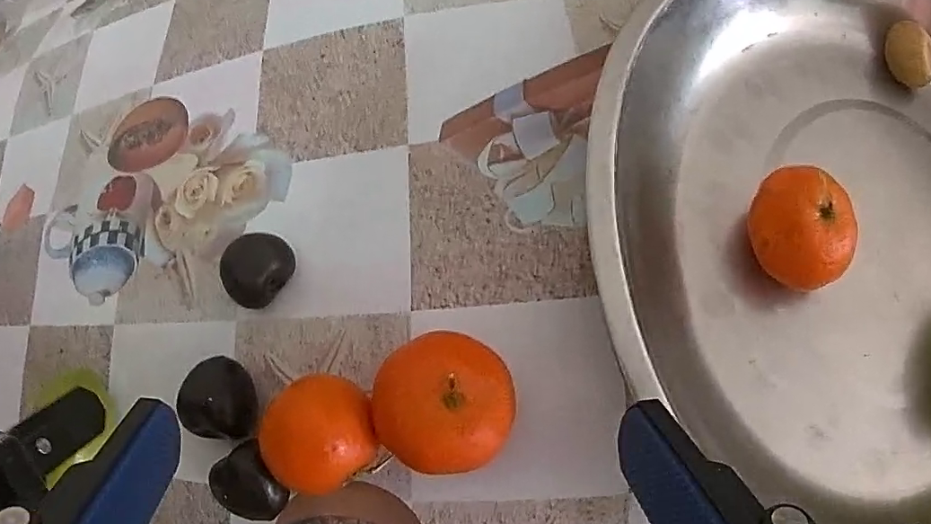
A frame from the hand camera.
Suppose the right side of the image were blacked out. Would the part of the round metal tray near 744,64 be hidden? Return JSON.
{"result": "yes"}
Suppose the image were accidentally flipped left-to-right. On which side of centre would the round metal tray near 744,64 then be, right or left? Return JSON.
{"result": "left"}
